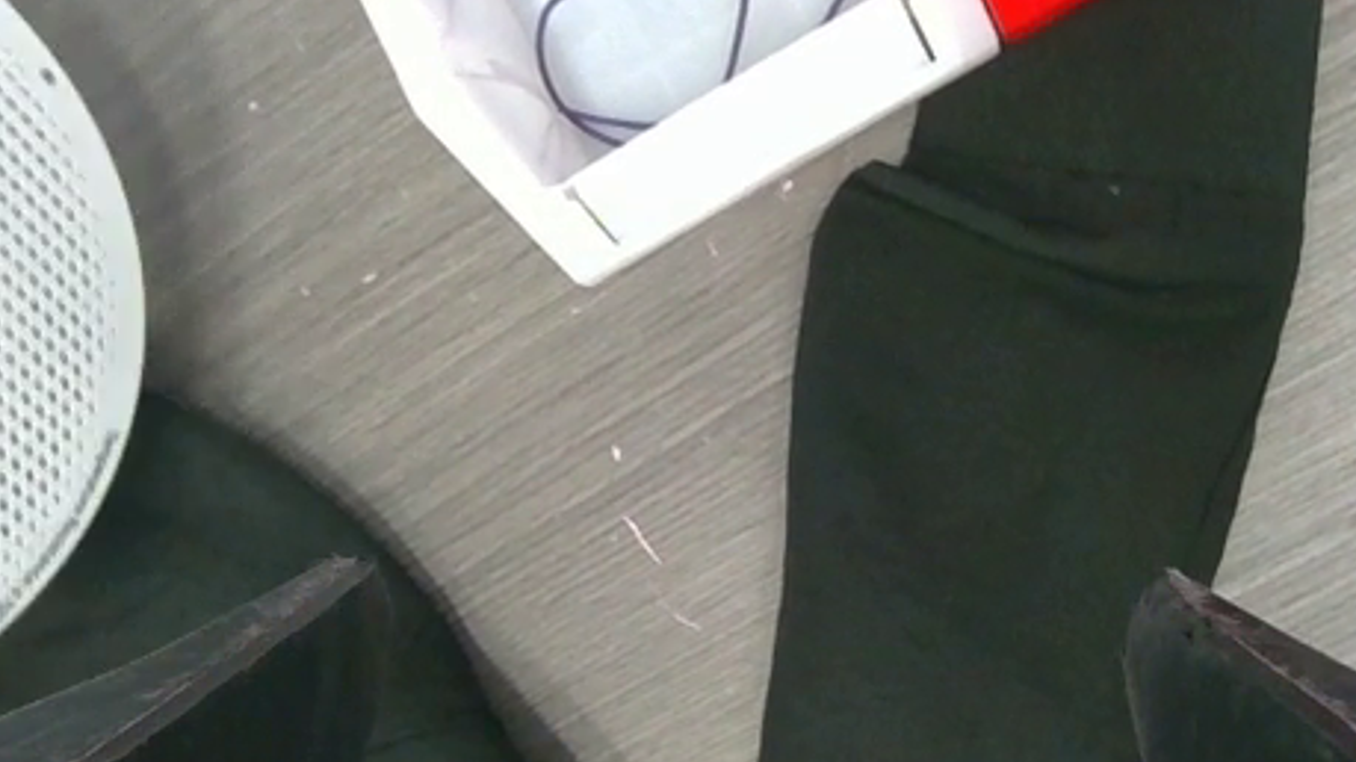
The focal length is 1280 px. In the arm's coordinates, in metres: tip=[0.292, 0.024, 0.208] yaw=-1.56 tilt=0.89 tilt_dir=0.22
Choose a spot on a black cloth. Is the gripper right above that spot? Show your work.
Black cloth: at (1017, 497)
Going straight down, the gripper lands at: (941, 510)
Offset right in the image ≈ 0.019 m
Offset up in the image ≈ 0.004 m
Image right, in the arm's axes = (cos(yaw), sin(yaw)) = (cos(-1.56), sin(-1.56)) = (0.011, -1.000)
Image up, in the arm's axes = (-sin(yaw), cos(yaw)) = (1.000, 0.011)
Move = offset right × image right + offset up × image up = 0.019 × (0.011, -1.000) + 0.004 × (1.000, 0.011) = (0.004, -0.019) m
Goal = tip + move = (0.292, 0.024) + (0.004, -0.019) = (0.296, 0.005) m
Distance to move = √(0.004² + (-0.019)²) = 0.019 m
Lined up (within 0.02 m)? 0.019 < 0.02, so yes
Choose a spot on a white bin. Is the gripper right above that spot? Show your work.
White bin: at (722, 172)
Going straight down, the gripper lands at: (941, 510)
Offset right in the image ≈ -0.050 m
Offset up in the image ≈ 0.084 m
Image right, in the arm's axes = (cos(yaw), sin(yaw)) = (cos(-1.56), sin(-1.56)) = (0.011, -1.000)
Image up, in the arm's axes = (-sin(yaw), cos(yaw)) = (1.000, 0.011)
Move = offset right × image right + offset up × image up = -0.050 × (0.011, -1.000) + 0.084 × (1.000, 0.011) = (0.083, 0.051) m
Goal = tip + move = (0.292, 0.024) + (0.083, 0.051) = (0.375, 0.075) m
Distance to move = √(0.083² + 0.051²) = 0.097 m
Lined up (within 0.02 m)? 0.097 ≥ 0.02, so no
